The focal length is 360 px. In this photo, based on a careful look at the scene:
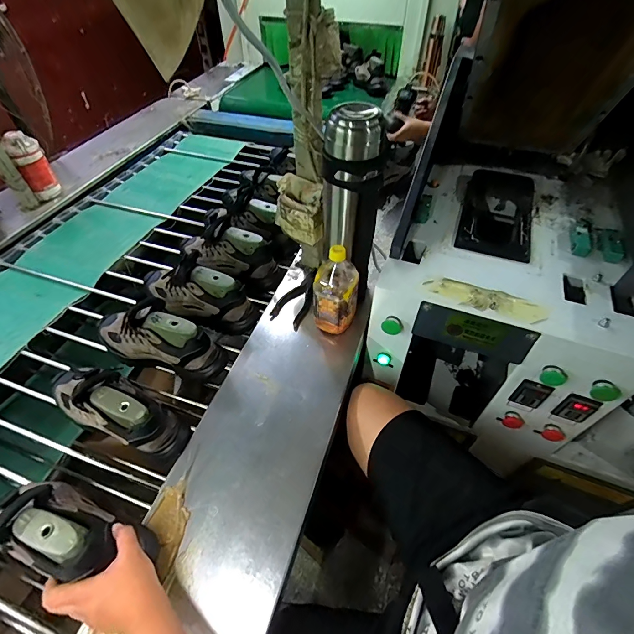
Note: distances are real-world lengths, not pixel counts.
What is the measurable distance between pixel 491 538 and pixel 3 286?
1.29 meters

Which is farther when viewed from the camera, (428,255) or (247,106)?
(247,106)

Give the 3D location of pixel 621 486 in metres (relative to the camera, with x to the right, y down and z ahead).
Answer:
(0.747, 0.418, 0.873)

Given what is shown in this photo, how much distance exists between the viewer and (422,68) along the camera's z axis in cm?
206.2

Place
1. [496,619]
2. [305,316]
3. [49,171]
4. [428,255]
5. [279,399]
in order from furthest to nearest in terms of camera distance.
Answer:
1. [49,171]
2. [305,316]
3. [428,255]
4. [279,399]
5. [496,619]

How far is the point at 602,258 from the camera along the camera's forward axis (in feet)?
2.46

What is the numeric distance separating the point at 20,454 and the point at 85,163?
112.8cm

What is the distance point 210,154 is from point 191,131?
0.31 metres

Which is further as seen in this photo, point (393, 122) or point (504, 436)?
point (393, 122)

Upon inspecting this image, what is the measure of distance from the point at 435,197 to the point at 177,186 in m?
1.07

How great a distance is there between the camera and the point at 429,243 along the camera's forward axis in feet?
2.61

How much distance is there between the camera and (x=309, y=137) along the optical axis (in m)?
0.70

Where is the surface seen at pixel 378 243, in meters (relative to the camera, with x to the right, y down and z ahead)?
(0.184, -0.218, 1.057)

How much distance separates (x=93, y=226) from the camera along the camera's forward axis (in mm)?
1217

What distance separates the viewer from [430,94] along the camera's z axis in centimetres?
210.1

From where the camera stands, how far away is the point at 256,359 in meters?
0.77

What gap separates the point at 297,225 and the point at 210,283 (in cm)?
23.3

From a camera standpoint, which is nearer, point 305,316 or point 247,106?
point 305,316

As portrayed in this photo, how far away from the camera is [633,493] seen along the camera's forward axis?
2.847ft

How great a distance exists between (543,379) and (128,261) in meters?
1.11

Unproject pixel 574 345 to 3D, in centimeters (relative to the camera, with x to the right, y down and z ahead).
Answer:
(44.5, 5.0, 61.5)

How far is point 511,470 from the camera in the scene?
985 mm

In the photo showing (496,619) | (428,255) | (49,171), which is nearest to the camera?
(496,619)
